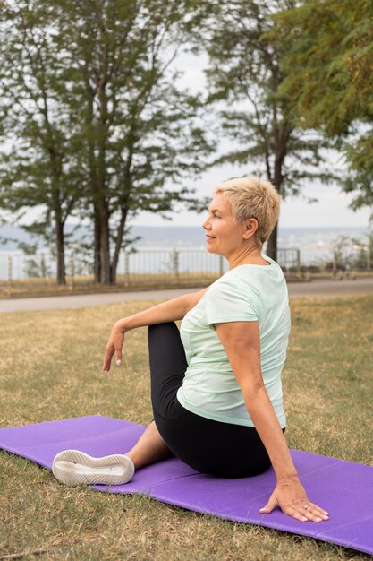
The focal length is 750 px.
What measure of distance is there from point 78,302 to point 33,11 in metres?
9.74

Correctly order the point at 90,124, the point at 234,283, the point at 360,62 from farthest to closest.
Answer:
the point at 90,124 > the point at 360,62 > the point at 234,283

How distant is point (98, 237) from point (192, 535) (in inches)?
869

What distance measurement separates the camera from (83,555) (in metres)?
2.80

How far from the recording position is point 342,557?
282cm

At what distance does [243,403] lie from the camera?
3.45 m

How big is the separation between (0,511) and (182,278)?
22527 millimetres

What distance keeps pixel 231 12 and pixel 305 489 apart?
22850mm

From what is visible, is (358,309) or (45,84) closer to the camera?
(358,309)

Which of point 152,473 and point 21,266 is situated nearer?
point 152,473

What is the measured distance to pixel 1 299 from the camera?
1977 cm

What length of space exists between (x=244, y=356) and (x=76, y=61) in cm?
2133

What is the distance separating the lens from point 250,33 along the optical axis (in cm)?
2472

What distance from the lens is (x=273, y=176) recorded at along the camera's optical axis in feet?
87.2

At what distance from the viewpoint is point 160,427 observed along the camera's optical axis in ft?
11.9

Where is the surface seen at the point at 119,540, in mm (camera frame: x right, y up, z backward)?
(-265, -1028, -2979)

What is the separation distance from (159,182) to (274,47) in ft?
20.5

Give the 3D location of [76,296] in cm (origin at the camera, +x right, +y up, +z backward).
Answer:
(-305, -43, -2089)

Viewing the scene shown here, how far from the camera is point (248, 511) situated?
3.19 meters

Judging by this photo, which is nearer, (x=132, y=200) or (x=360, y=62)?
(x=360, y=62)

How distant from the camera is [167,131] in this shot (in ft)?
77.6

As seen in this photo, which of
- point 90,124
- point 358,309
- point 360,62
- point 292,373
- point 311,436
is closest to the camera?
point 311,436

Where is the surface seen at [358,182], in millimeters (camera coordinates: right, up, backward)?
(4603, 2625, -20172)
